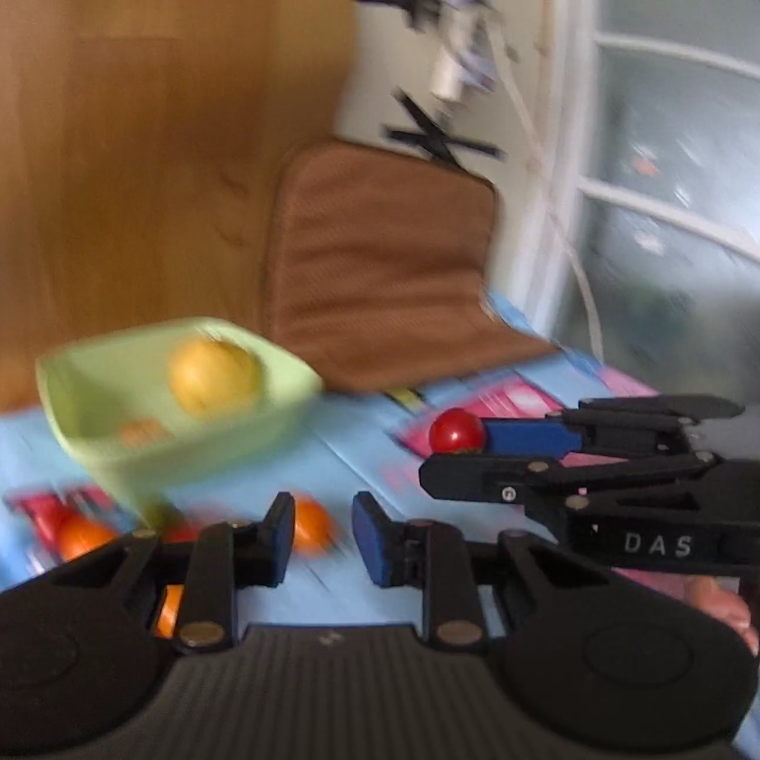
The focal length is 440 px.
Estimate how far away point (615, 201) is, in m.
0.52
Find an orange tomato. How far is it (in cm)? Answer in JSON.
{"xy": [311, 524], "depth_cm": 21.4}
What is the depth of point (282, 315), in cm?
46.0
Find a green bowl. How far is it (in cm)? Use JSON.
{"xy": [178, 453], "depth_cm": 22.7}
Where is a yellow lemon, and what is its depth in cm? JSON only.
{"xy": [213, 377], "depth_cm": 29.3}
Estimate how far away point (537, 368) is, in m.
0.47
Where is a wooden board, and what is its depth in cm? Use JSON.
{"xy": [85, 175], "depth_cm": 28.5}
